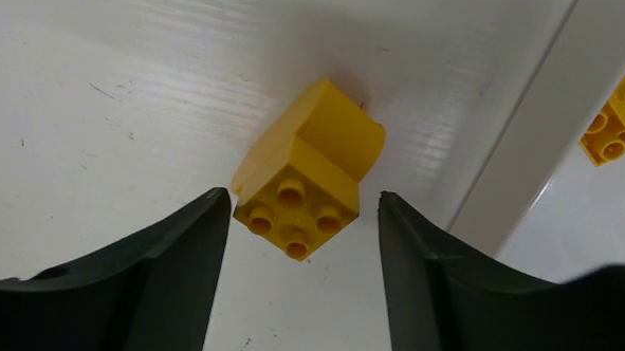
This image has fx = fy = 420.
If the arm was aimed at the small yellow plastic brick at 295,185 but stopped at the yellow lego at 624,123, on which side of its target did it miss, right or left?
right
If the small yellow plastic brick at 295,185 and the yellow lego at 624,123 exchange spots in this image, where does the yellow lego at 624,123 sit relative to the small yellow plastic brick at 295,185, right or left?
left
Suppose the image is mirrored top-to-bottom; is the small yellow plastic brick at 295,185 then positioned lower in it than the yellow lego at 624,123?
no
